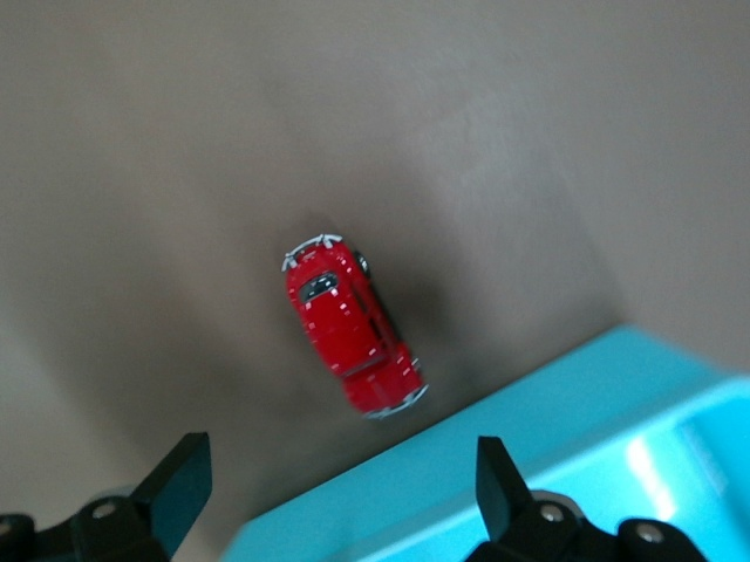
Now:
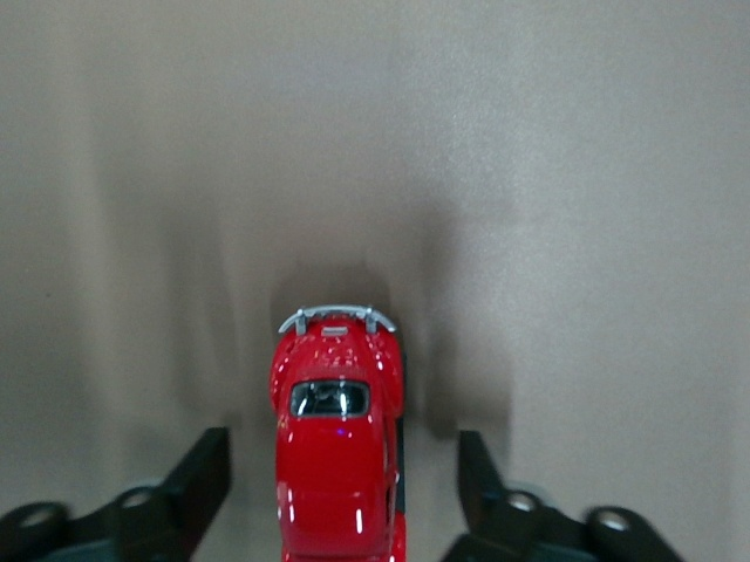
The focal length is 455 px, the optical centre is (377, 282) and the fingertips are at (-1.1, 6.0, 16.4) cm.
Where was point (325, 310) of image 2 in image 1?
[300, 248]
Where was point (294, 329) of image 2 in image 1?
[289, 264]
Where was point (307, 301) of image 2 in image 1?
[290, 248]
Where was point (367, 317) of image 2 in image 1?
[322, 239]
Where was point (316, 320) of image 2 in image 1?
[298, 254]
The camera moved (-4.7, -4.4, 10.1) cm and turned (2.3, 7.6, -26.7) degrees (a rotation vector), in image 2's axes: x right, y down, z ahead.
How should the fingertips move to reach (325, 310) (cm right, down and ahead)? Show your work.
Match in image 1: (300, 248)
Lens distortion: small
Corrected for the turn = (300, 248) rotated by (-2.3, -7.6, 26.7) degrees = (259, 219)
Disparity in y = 219 - 310 = -91 px
Pixels from centre = 219 - 282 = -63 px
Depth = (focal length * move down - pixels from centre * move ahead) / disparity = (455 * (-4.4) - (-63) * 10.1) / (-91) = (-2002 - (-636.3)) / (-91) = -1365.7 / (-91) = 15.0 cm
Right of the camera = (x - centre x) * depth / focal length = (325 - 377) * 15.0 / 455 = -1.7 cm
Down from the camera = (y - centre y) * depth / focal length = (310 - 282) * 15.0 / 455 = 0.9 cm
Offset = (right, down, depth) - fingertips = (-1.7, 0.9, 15.0) - (-1.1, 6.0, 16.4) = (-0.6, -5.1, -1.4) cm
Between the fingers? no
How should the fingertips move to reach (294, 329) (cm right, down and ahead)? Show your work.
Match in image 1: (289, 264)
Lens distortion: small
Corrected for the turn = (289, 264) rotated by (-2.3, -7.6, 26.7) degrees = (241, 228)
Disparity in y = 228 - 329 = -101 px
Pixels from centre = 228 - 282 = -54 px
Depth = (focal length * move down - pixels from centre * move ahead) / disparity = (455 * (-4.4) - (-54) * 10.1) / (-101) = (-2002 - (-545.4)) / (-101) = -1456.6 / (-101) = 14.4 cm
Right of the camera = (x - centre x) * depth / focal length = (294 - 377) * 14.4 / 455 = -2.6 cm
Down from the camera = (y - centre y) * depth / focal length = (329 - 282) * 14.4 / 455 = 1.5 cm
Offset = (right, down, depth) - fingertips = (-2.6, 1.5, 14.4) - (-1.1, 6.0, 16.4) = (-1.5, -4.5, -2.0) cm
Between the fingers? no
